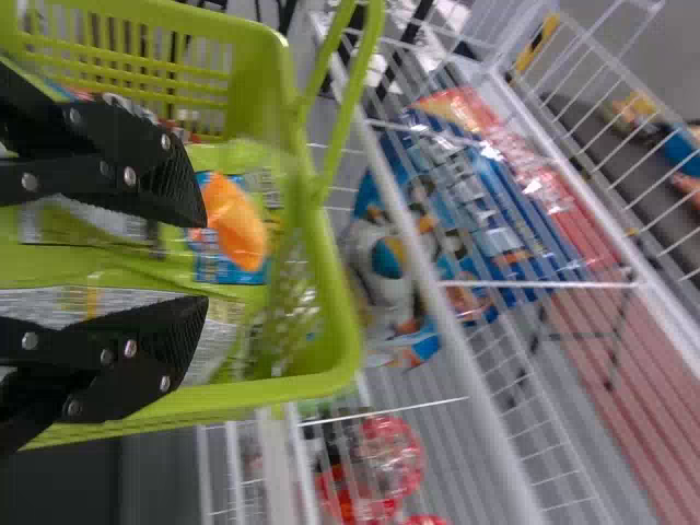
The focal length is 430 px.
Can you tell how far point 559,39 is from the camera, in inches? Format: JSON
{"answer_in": 73.2}
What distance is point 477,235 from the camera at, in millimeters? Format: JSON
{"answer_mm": 431}
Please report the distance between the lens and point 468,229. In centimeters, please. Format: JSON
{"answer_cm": 43.7}
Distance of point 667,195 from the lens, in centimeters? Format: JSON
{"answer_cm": 112.1}
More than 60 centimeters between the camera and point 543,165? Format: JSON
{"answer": false}
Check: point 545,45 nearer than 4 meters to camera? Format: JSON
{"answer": true}
